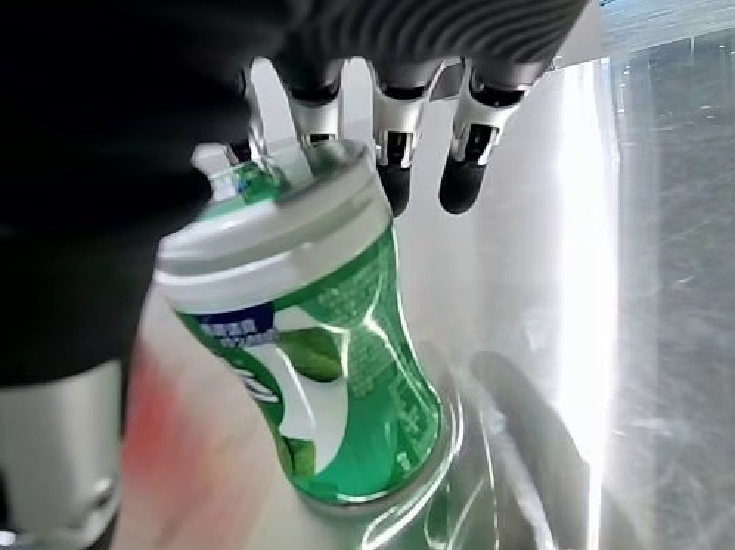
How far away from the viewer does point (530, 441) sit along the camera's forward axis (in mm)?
148

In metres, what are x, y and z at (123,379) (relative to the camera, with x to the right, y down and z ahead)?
(-0.033, 0.014, 0.061)

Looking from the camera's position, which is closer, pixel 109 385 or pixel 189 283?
pixel 109 385

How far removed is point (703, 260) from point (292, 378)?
0.606 ft

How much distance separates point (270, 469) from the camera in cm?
16.5

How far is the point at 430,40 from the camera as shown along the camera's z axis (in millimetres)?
77

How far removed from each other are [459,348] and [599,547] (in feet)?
0.274

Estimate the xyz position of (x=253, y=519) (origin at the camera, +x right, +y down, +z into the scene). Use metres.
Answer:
(-0.038, 0.082, 0.152)

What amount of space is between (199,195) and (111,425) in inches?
1.29

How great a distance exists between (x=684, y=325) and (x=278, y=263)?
15.7cm

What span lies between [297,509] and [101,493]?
0.100 metres

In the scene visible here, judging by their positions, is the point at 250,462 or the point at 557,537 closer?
the point at 557,537

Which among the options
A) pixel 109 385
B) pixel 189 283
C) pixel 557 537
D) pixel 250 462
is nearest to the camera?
pixel 109 385

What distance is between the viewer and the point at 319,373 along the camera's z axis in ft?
0.349

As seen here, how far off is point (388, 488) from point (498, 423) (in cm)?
4.8

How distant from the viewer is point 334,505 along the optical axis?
0.136m

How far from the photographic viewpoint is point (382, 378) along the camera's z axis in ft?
0.380

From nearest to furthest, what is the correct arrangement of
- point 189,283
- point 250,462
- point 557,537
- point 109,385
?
point 109,385
point 189,283
point 557,537
point 250,462

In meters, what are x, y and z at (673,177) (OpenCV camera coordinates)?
(0.160, -0.051, 0.252)

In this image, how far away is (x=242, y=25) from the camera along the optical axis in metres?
0.050

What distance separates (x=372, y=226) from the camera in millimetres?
101

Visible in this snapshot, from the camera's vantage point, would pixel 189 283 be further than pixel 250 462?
No

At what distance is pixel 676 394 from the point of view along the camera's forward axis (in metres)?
0.151
